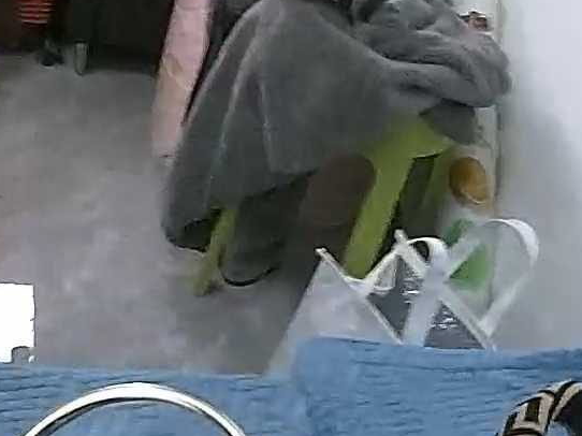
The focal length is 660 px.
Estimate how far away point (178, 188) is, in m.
1.01
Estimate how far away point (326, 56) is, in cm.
76.0
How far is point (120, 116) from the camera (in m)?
1.46
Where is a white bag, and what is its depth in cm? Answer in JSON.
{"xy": [365, 313], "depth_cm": 74.3}
